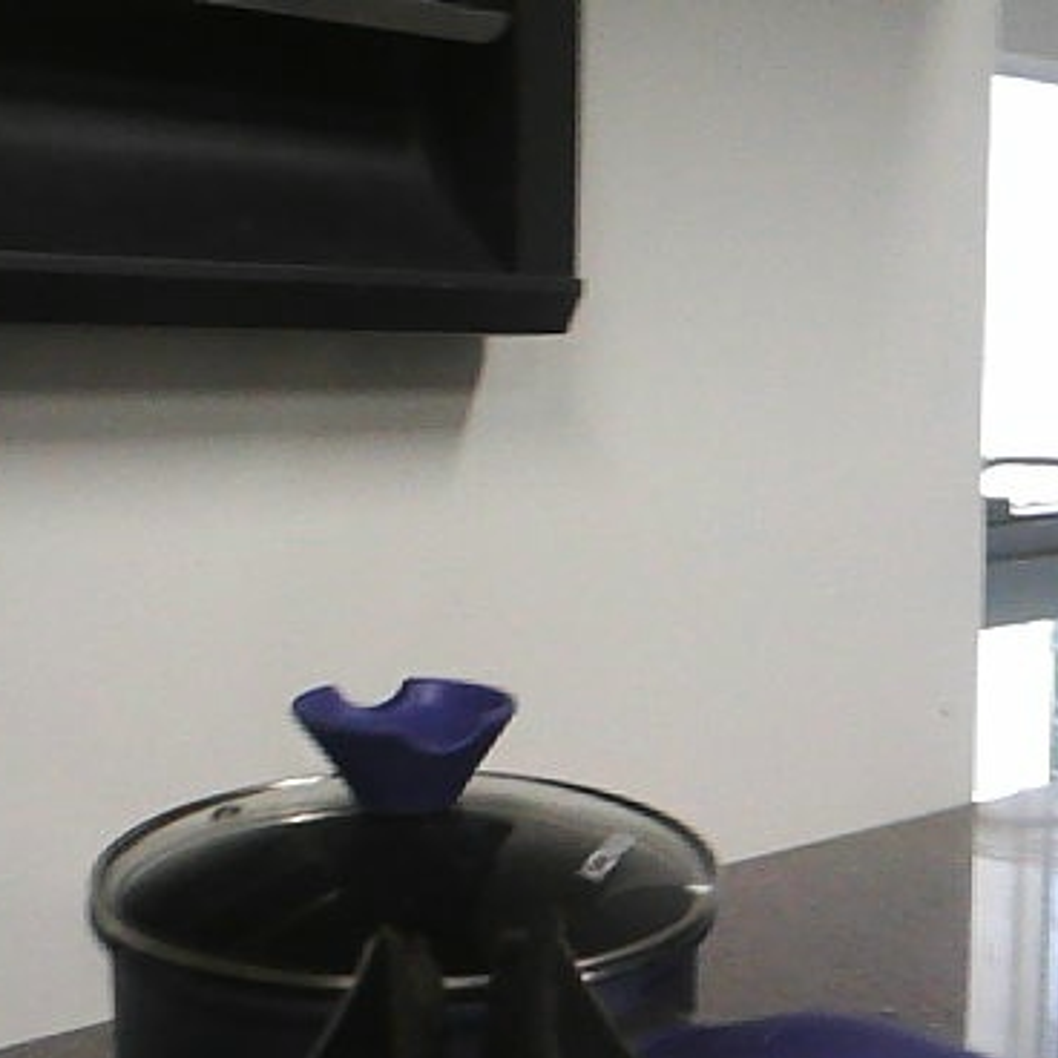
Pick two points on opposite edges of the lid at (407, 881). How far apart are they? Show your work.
Actual span ≈ 16.2 cm
Edge pixels: (93, 881), (711, 881)
Apparent span = 711 - 93 = 618 px
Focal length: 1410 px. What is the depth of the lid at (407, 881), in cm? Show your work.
Distance = focal length * actual span / apparent span = 1410 * 16.2 / 618 = 37.0 cm
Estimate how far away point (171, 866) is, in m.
0.374
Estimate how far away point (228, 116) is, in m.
0.570
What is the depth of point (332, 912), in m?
0.339
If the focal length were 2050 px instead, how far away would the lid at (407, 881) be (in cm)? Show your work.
Distance = focal length * actual span / apparent span = 2050 * 16.2 / 618 = 53.7 cm
